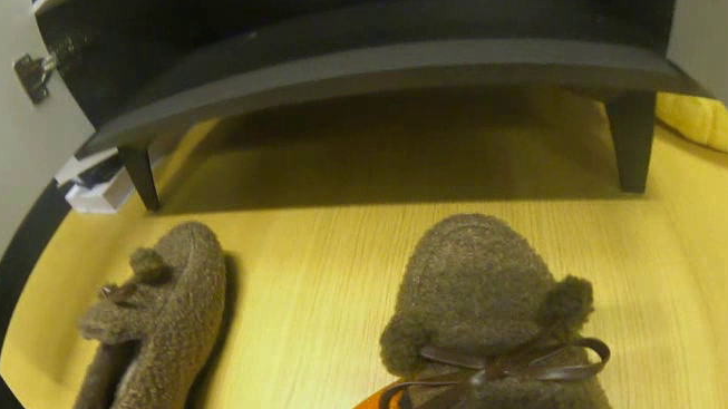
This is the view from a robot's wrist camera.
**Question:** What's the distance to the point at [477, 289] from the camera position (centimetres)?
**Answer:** Estimated at 12.3 cm.

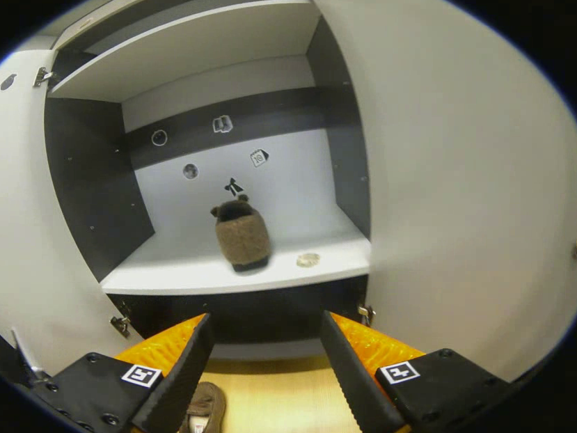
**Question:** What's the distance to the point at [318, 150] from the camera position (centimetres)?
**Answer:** Estimated at 49.1 cm.

